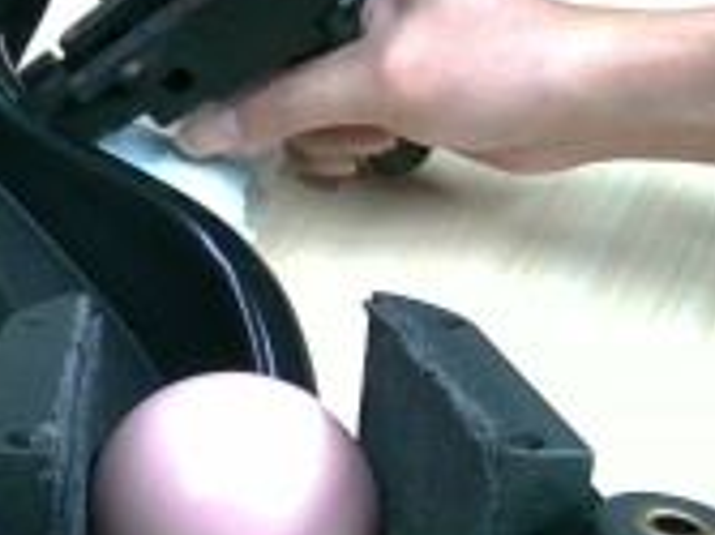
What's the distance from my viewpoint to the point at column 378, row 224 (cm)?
That's 34.1 cm.
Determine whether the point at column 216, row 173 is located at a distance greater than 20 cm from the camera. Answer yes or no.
Yes.
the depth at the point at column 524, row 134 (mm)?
295 mm.
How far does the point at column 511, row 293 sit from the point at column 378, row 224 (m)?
Best guess: 0.051 m.
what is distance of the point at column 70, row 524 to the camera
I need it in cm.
The point at column 70, row 524 sits about 7.7 cm away.
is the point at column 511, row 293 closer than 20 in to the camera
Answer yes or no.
Yes.
